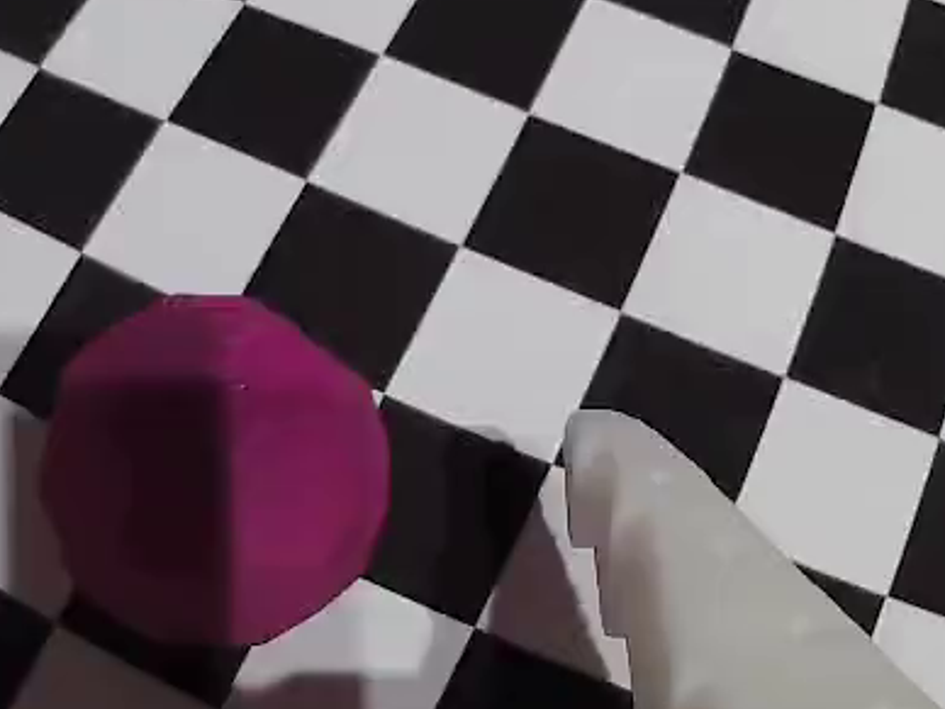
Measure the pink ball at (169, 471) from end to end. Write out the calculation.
True size ≈ 3.2 cm
Edges: (42, 471), (388, 471)
Size in pixels = 388 - 42 = 346 px
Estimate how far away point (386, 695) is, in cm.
13.0
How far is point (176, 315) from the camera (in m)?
0.121
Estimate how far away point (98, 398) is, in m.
0.116
